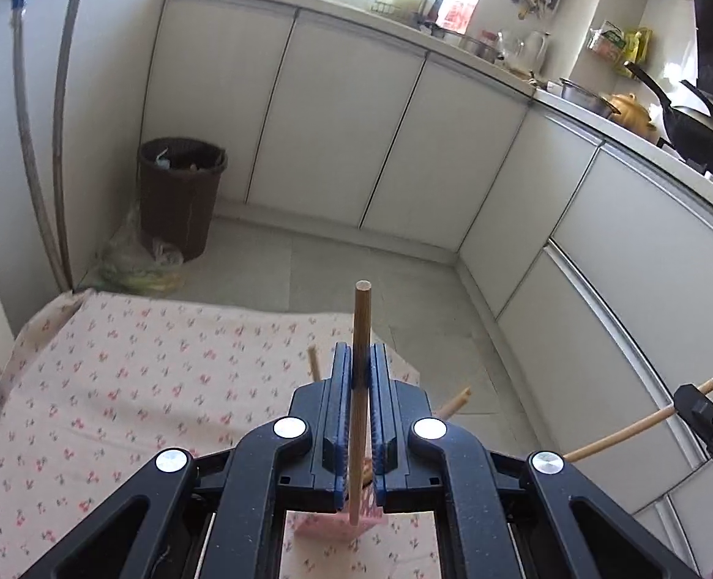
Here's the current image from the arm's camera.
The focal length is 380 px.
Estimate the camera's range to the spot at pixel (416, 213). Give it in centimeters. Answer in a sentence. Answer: The spot at pixel (416, 213) lies at roughly 129.6 cm from the camera.
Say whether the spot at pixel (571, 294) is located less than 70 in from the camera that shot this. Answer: Yes.
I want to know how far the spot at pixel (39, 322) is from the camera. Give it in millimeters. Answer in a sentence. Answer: The distance between the lens and the spot at pixel (39, 322) is 417 mm.
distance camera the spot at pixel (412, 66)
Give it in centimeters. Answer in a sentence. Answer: The spot at pixel (412, 66) lies at roughly 95.7 cm from the camera.
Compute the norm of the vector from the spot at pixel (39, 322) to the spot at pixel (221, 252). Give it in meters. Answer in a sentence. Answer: The straight-line distance between the spot at pixel (39, 322) and the spot at pixel (221, 252) is 0.713 m.
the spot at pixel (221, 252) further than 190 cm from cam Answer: No.
